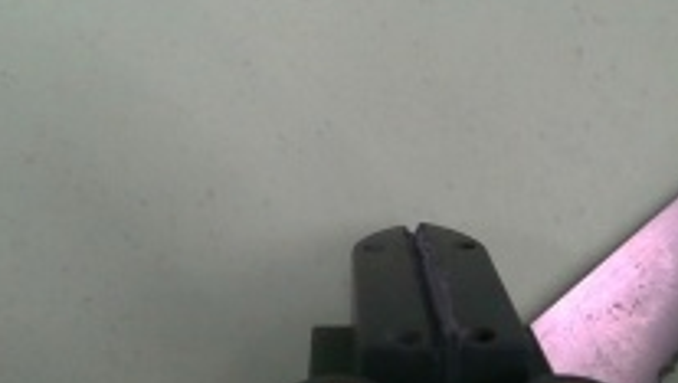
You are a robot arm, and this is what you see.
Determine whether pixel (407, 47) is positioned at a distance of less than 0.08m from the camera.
No
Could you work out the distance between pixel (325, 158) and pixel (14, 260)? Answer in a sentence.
I'd say 0.055m.
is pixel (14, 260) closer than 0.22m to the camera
Yes
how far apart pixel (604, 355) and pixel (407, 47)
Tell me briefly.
Around 0.058m, point to point.
